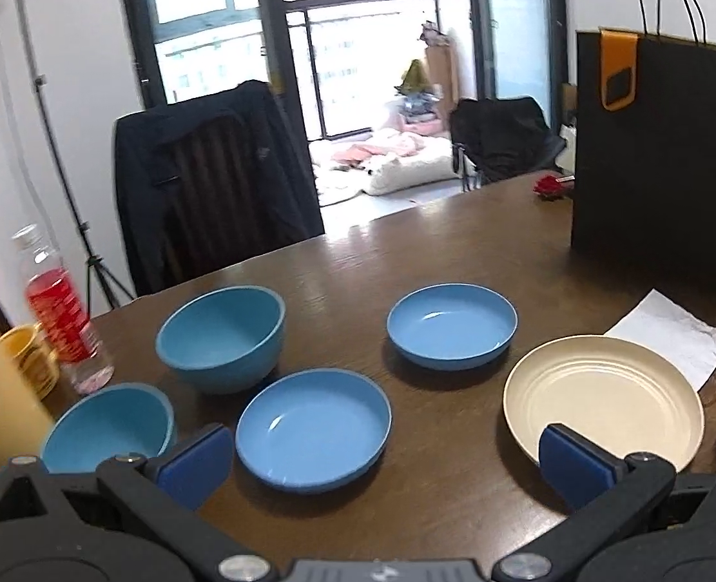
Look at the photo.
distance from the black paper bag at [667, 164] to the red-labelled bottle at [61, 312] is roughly 0.766 m
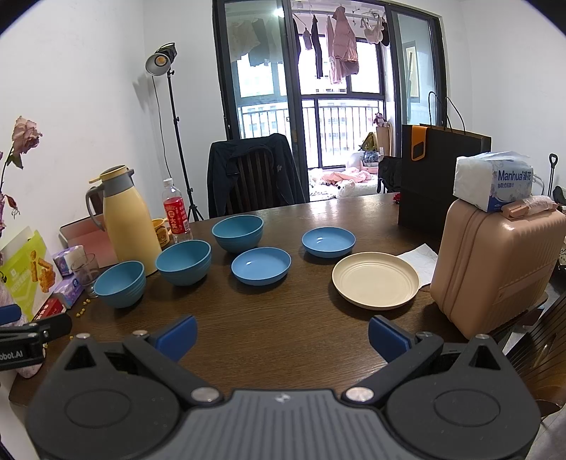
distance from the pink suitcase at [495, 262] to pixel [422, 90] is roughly 3.457 m
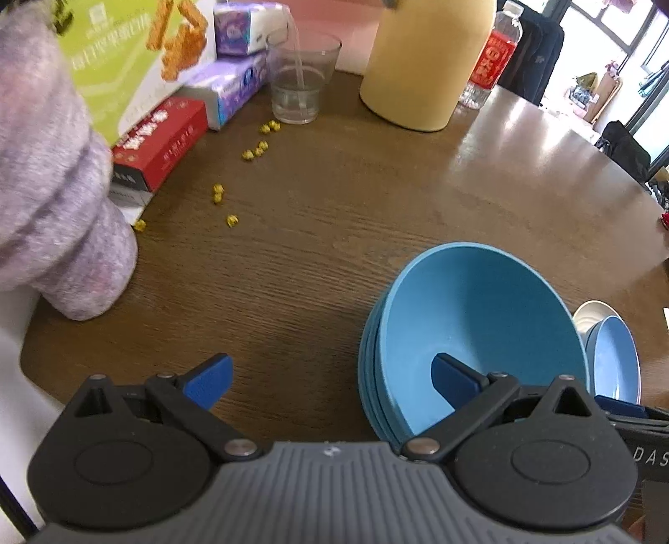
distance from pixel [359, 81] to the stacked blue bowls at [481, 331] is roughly 0.424 m
